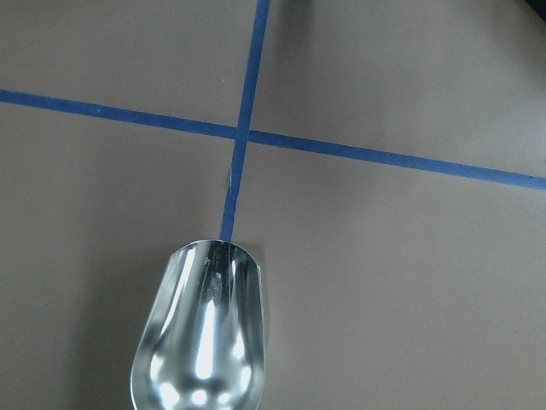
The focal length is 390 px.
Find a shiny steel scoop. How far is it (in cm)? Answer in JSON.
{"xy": [200, 359], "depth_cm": 30.3}
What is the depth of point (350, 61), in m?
0.328
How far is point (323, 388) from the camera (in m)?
0.333
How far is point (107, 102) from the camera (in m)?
0.322
